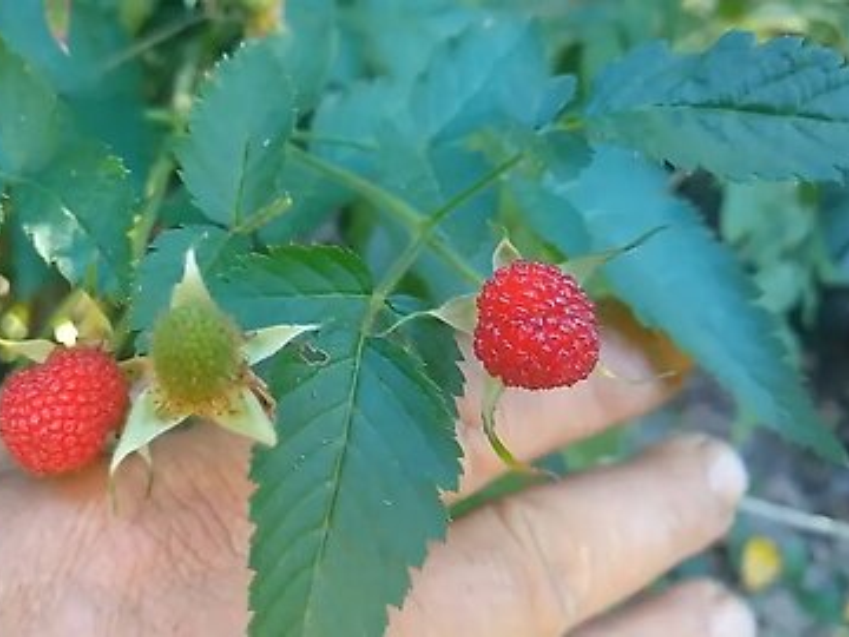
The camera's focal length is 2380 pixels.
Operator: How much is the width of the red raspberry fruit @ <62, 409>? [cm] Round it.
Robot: around 2 cm
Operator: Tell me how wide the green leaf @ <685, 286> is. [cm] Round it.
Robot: around 3 cm
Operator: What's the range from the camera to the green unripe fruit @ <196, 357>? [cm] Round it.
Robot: around 33 cm
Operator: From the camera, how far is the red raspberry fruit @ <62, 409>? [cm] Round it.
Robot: around 35 cm
